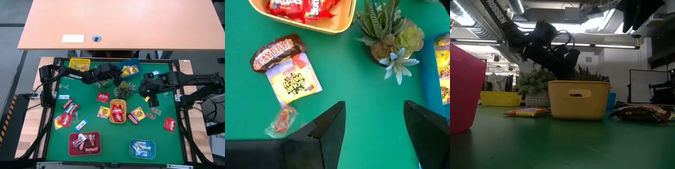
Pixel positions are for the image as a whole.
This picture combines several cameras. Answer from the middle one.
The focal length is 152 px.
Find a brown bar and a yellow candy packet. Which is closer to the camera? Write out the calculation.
Brown bar: pixel (275, 50), depth ~ 25.8 cm
Yellow candy packet: pixel (293, 80), depth ~ 28.4 cm
Depths: 25.8 < 28.4
Closer to the camera: brown bar
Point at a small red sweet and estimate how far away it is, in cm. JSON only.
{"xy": [282, 119], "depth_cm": 28.8}
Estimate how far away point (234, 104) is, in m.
0.268
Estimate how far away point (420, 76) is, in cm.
36.3
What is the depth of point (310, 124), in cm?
7.1
